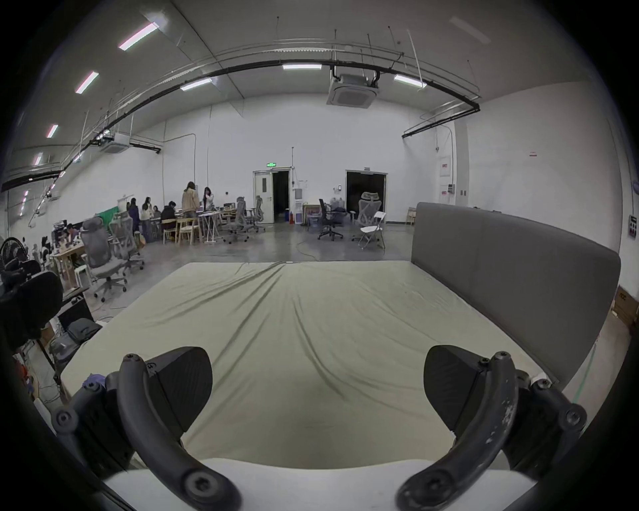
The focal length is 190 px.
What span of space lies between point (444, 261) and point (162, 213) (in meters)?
6.523

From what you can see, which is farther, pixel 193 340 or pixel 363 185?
pixel 363 185

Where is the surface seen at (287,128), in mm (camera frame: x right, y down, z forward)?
(-1178, -4704, 5879)

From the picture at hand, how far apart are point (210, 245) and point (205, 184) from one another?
375.9 cm

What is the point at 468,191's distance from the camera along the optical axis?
558.8cm

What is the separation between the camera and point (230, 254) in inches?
138.33

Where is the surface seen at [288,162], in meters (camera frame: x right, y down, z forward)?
(-1.145, -3.402, 6.314)

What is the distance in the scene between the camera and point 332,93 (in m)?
2.945

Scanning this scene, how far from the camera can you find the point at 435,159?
20.952 ft

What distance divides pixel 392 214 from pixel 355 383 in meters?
7.513

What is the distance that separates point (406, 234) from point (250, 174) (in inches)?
229.02

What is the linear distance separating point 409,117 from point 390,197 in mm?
3643

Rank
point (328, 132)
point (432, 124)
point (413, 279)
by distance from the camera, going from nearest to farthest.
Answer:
1. point (413, 279)
2. point (432, 124)
3. point (328, 132)

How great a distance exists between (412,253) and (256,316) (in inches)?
51.24

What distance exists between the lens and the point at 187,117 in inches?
203.01

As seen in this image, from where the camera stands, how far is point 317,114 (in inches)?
226.90

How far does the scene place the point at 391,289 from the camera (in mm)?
1046

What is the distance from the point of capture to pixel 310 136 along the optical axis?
6.041m

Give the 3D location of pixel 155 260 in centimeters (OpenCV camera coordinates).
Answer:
(-346.2, 10.5, 301.4)

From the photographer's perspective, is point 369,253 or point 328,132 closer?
point 369,253

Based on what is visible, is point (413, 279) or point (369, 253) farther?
point (369, 253)

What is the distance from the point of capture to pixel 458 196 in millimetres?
5704

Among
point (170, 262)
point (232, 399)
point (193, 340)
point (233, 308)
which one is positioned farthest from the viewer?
point (170, 262)
